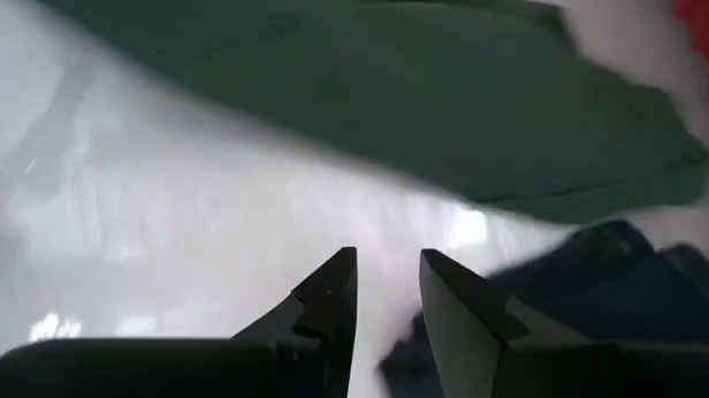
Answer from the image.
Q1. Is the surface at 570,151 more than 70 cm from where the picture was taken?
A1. no

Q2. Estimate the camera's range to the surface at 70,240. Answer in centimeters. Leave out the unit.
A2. 34.0

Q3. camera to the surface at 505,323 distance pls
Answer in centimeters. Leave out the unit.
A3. 6.2

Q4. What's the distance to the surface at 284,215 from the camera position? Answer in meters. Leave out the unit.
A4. 0.321

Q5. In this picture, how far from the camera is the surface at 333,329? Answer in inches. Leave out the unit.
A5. 2.4

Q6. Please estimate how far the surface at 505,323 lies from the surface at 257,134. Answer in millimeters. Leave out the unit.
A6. 306

